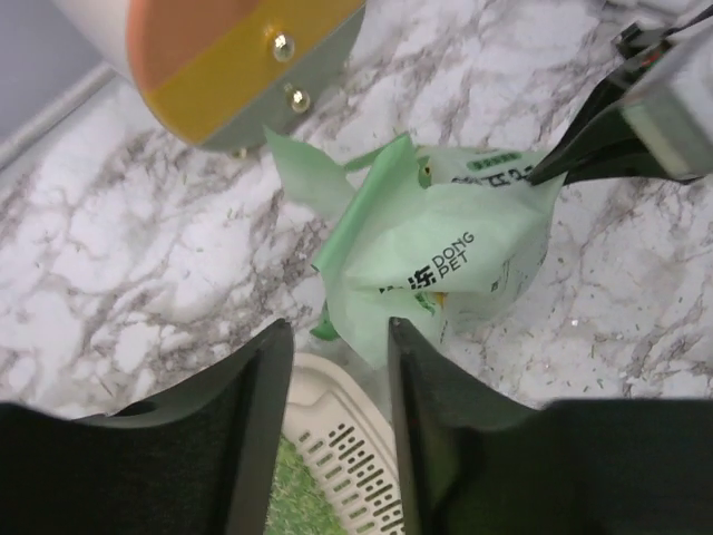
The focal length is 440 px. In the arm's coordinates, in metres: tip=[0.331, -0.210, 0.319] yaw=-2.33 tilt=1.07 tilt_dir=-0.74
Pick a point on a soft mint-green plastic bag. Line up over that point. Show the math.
Soft mint-green plastic bag: at (437, 244)
Going straight down, the gripper lands at: (354, 340)
Error right in the image ≈ 0.049 m
Error up in the image ≈ 0.055 m
Image right, in the arm's axes = (cos(yaw), sin(yaw)) = (cos(-2.33), sin(-2.33)) = (-0.688, -0.725)
Image up, in the arm's axes = (-sin(yaw), cos(yaw)) = (0.725, -0.688)
Move = error right × image right + error up × image up = 0.049 × (-0.688, -0.725) + 0.055 × (0.725, -0.688) = (0.006, -0.073) m
Target = tip + move = (0.331, -0.210) + (0.006, -0.073) = (0.337, -0.283) m
Length of the move = √(0.006² + (-0.073)²) = 0.073 m
Already lined up (within 0.02 m)? 0.073 ≥ 0.02, so no
